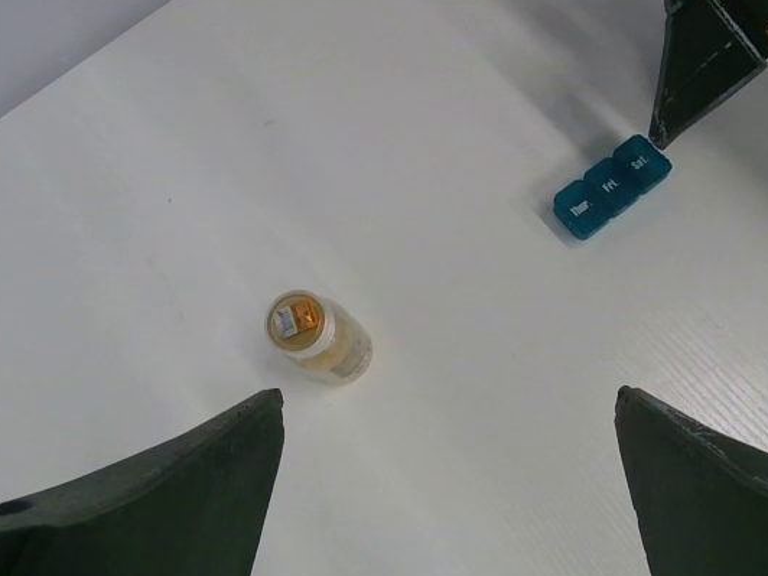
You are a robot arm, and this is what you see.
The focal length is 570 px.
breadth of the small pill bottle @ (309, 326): 4.6 cm
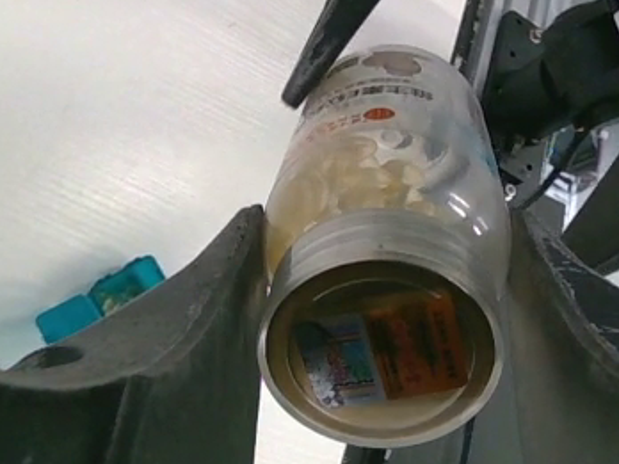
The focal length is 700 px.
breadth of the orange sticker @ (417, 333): 1.4 cm
